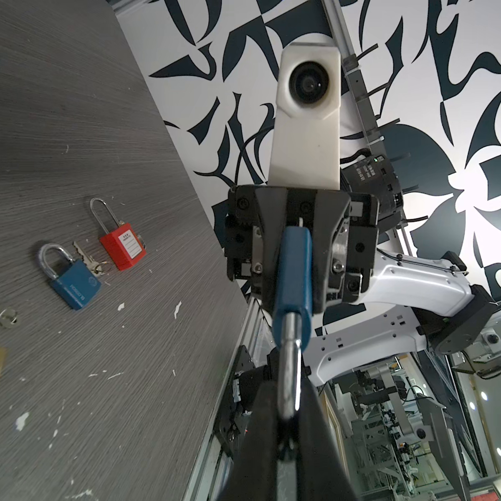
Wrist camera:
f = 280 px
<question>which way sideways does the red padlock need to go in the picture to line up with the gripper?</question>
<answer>right</answer>
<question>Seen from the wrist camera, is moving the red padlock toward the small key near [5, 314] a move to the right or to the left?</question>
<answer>left</answer>
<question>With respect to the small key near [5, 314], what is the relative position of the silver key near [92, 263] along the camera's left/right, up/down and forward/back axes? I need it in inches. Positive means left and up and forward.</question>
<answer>(-0.1, 1.2, 3.8)</answer>
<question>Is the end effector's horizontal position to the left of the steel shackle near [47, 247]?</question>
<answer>no</answer>
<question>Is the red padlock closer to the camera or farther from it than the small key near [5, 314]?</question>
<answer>farther</answer>
